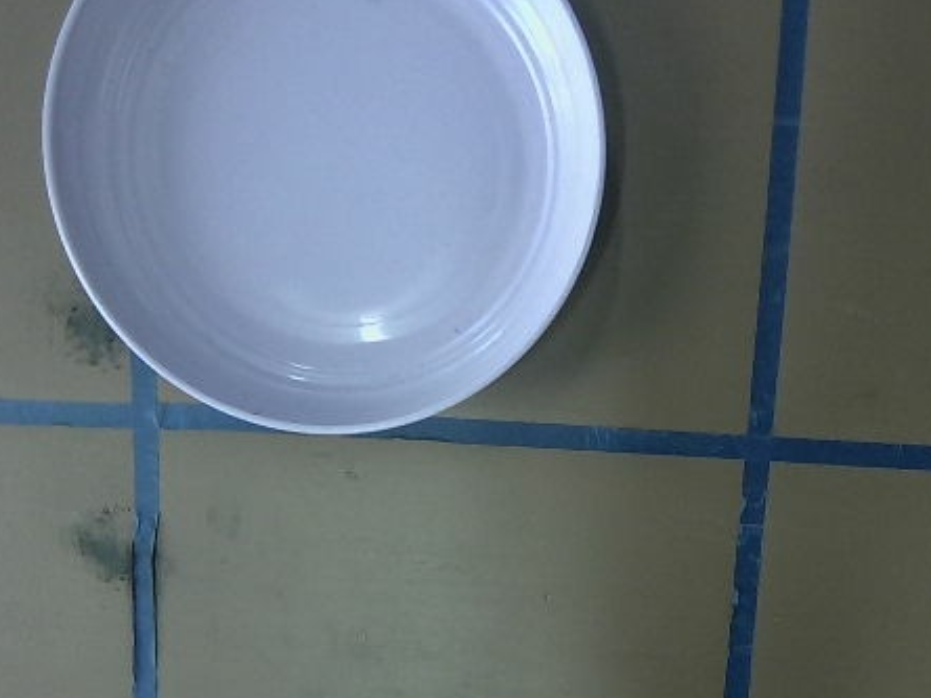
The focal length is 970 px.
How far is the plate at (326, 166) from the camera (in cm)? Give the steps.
Physical size ≈ 19.7 cm
Edge pixels: (49, 194), (600, 194)
Size in the image = 600 − 49 = 551 px
Distance = focal length × physical size ÷ size in the image = 970 × 19.7 ÷ 551 = 34.7 cm
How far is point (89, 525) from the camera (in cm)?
39.1
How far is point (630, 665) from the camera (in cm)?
39.1
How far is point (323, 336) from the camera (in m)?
0.372
